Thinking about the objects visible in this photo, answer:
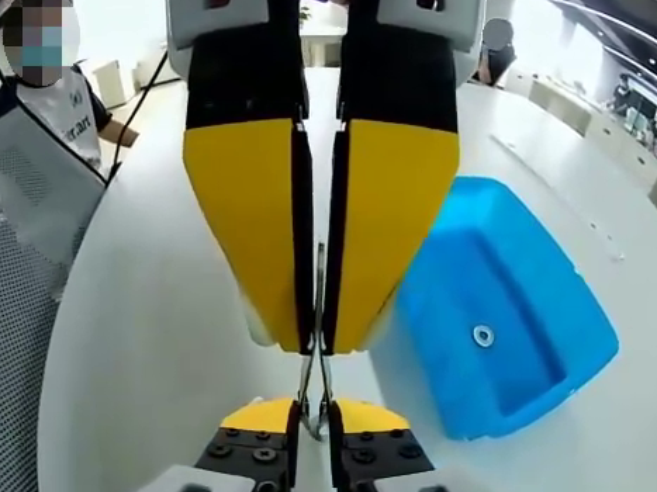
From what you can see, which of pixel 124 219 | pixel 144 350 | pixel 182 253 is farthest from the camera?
pixel 124 219

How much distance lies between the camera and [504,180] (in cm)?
32.4

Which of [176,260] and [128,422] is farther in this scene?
[176,260]

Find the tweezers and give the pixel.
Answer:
(315, 378)

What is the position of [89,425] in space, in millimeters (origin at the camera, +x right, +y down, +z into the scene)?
(-141, 103, 107)

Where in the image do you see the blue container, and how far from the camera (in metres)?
(526, 276), 0.189 metres

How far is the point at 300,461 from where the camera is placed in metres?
0.117

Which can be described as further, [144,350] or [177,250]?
[177,250]

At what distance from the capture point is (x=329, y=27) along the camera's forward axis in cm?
227.5

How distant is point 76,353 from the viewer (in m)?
0.138

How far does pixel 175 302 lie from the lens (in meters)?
0.177

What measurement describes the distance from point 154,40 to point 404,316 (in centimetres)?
457.3

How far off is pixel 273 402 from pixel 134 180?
0.309 metres

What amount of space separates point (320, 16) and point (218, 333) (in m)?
3.427

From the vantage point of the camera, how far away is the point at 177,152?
12.98 inches

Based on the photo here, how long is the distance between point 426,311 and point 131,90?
4.345 meters

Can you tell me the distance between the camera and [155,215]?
24.1cm

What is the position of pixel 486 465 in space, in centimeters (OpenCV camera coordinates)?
(8.8, 11.8, 11.2)

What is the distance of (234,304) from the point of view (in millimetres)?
181
